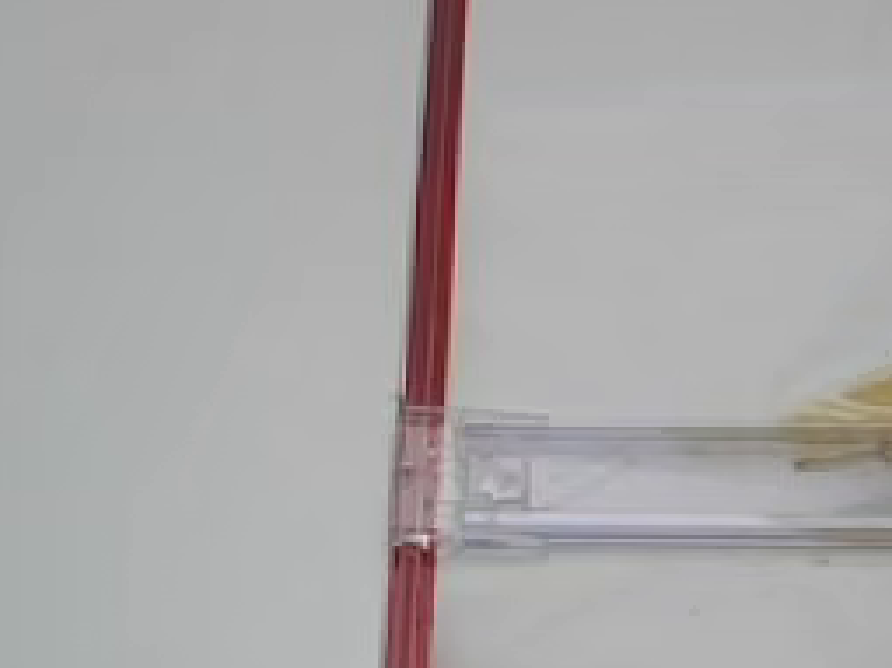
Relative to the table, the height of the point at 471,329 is 0.0 centimetres.
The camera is 33.0 centimetres above the table.
